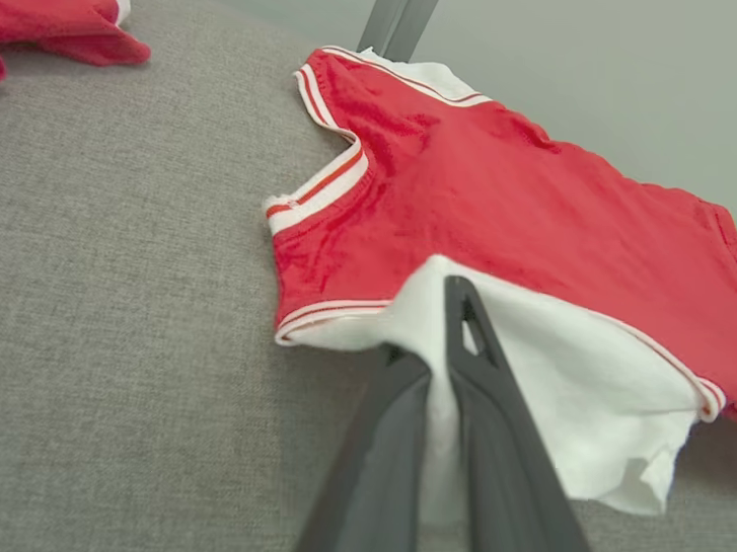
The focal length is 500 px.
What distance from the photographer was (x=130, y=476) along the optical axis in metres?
0.149

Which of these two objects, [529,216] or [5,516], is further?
[529,216]

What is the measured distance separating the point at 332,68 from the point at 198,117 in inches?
4.17

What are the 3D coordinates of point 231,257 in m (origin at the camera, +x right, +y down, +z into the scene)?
(-0.055, -0.008, 0.207)

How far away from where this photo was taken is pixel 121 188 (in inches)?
8.22

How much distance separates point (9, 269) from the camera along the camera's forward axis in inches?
6.74

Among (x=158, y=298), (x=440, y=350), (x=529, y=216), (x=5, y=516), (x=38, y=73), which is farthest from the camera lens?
(x=529, y=216)

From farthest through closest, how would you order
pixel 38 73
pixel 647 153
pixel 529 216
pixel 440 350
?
pixel 647 153
pixel 529 216
pixel 38 73
pixel 440 350

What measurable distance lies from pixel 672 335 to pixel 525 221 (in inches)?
4.34

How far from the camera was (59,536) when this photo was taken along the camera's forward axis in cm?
13.6

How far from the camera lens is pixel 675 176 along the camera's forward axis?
0.881 m

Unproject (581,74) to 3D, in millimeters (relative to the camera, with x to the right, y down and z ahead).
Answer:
(333, -318, 735)

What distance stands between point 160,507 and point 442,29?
70.1 cm

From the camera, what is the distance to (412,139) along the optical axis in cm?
30.1

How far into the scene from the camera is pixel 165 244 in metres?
0.199

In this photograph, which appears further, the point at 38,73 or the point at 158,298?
the point at 38,73

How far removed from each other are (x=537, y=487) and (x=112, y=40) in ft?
0.909

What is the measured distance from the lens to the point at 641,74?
736mm

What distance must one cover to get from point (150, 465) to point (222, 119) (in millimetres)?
177

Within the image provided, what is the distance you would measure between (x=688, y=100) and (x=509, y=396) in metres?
0.929

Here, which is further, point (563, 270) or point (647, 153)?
point (647, 153)

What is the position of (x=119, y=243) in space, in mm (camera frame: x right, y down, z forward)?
(-91, -12, 192)

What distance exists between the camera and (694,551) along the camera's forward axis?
20.6 cm
